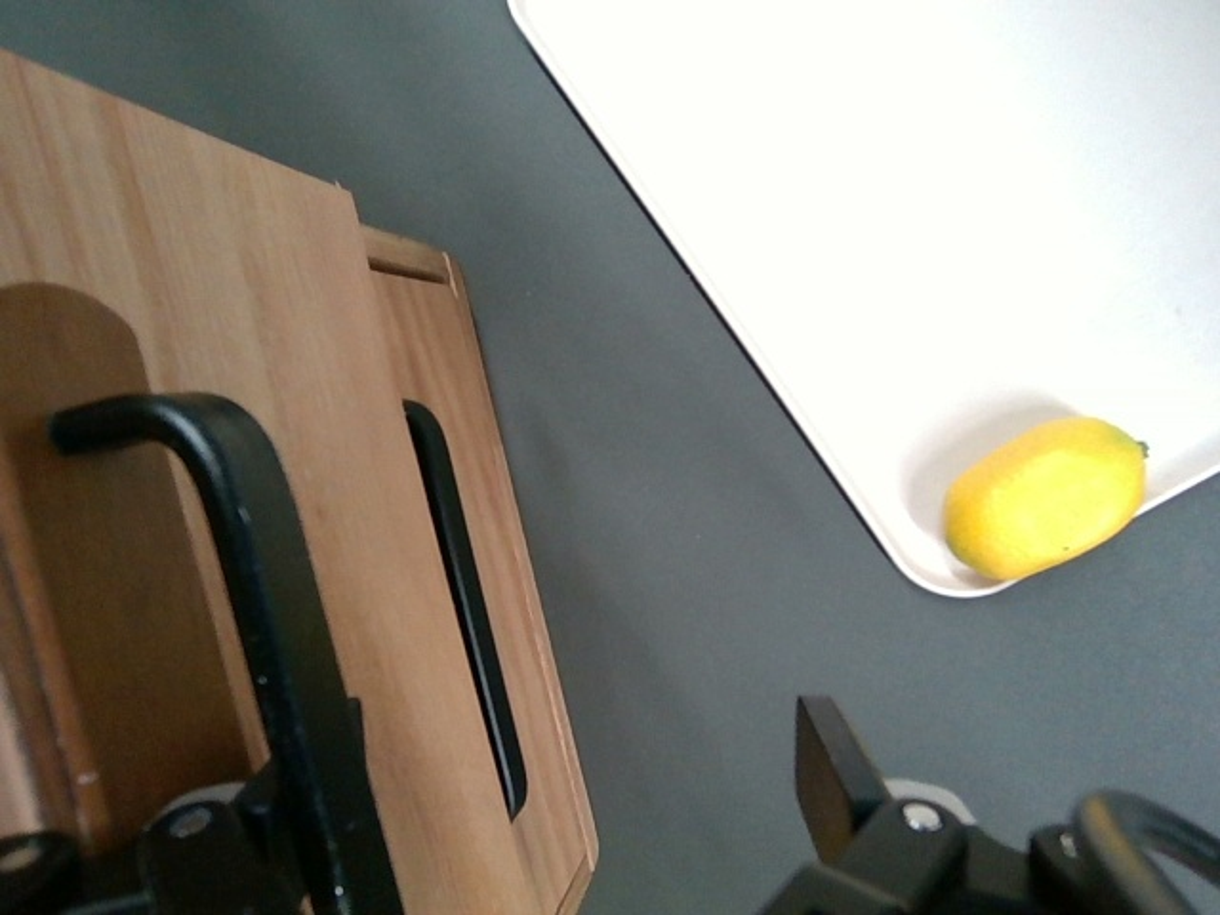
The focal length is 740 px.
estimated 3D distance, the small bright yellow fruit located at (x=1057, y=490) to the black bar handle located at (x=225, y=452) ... 0.29 m
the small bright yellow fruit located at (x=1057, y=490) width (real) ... 0.05 m
